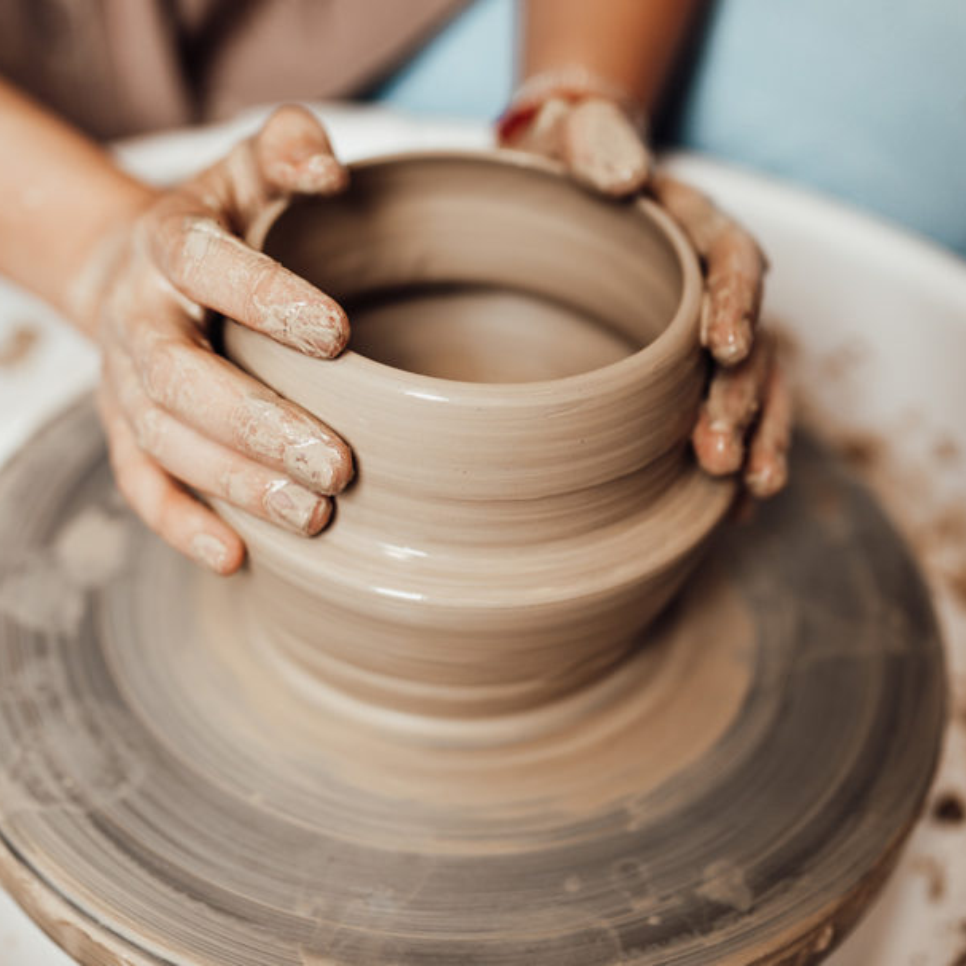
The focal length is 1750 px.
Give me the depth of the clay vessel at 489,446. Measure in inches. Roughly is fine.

18 in

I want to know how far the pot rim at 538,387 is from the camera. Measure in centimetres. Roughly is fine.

45 cm

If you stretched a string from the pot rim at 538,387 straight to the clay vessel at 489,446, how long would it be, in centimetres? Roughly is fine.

2 cm

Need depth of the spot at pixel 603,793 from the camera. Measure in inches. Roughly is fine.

20 in

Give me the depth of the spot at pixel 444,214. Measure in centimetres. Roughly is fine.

56 cm

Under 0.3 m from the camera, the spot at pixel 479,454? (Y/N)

N

